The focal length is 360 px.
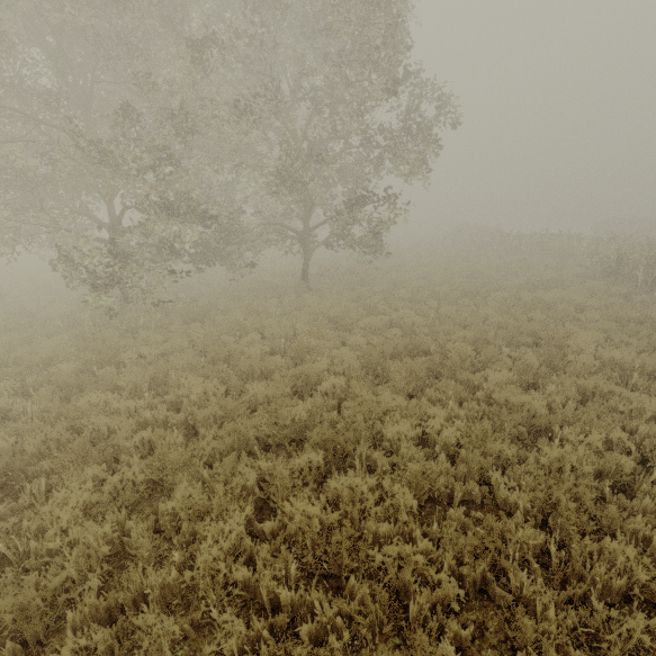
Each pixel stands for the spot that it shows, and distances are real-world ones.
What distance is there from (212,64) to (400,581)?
53.6ft

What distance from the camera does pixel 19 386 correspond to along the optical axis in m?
7.73

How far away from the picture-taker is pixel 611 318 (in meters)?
11.3

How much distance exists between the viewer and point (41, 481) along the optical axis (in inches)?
201

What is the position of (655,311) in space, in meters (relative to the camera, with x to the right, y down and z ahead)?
(9.78, -0.50, 10.74)

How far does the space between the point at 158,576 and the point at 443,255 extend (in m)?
25.2

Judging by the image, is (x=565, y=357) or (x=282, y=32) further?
(x=282, y=32)

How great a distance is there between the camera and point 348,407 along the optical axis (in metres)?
6.69

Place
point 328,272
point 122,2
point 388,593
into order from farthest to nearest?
point 328,272
point 122,2
point 388,593

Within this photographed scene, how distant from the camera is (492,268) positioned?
19.1 meters

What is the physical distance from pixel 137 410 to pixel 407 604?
18.0ft

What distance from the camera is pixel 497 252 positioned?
2543 cm

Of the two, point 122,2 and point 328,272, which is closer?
point 122,2

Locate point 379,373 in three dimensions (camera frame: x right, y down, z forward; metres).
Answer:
(1.21, 1.05, 8.38)

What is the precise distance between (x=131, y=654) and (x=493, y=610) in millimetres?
3413

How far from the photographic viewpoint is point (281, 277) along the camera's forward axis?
1962 cm

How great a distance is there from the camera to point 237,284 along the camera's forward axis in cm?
1864

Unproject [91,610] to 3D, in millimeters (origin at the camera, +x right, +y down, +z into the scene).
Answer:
(-2212, 2647, 3356)

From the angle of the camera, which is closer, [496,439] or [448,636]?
[448,636]

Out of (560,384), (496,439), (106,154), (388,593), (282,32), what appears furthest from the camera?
(282,32)

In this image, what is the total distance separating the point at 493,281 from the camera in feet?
54.7

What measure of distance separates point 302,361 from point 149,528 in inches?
205

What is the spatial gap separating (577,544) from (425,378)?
13.3 feet
